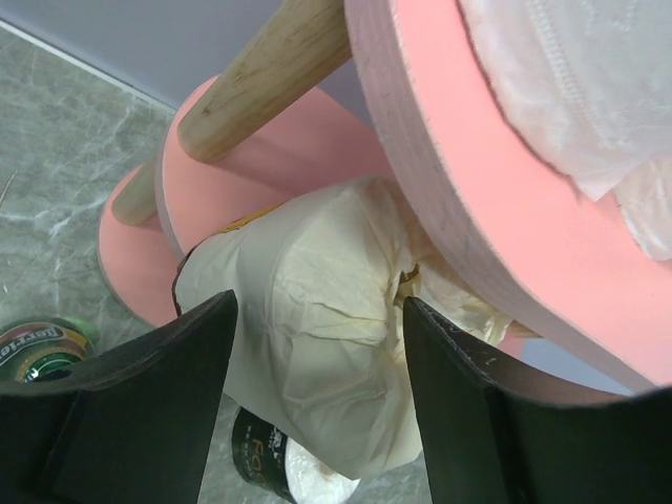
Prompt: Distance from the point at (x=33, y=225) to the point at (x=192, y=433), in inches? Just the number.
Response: 12.8

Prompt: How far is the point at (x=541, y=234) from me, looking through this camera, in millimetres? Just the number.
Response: 124

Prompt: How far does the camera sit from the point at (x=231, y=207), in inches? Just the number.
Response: 9.6

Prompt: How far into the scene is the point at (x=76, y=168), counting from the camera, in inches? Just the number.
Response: 14.5

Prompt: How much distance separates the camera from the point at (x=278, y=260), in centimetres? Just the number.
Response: 13.7

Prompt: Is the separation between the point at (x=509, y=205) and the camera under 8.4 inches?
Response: Yep

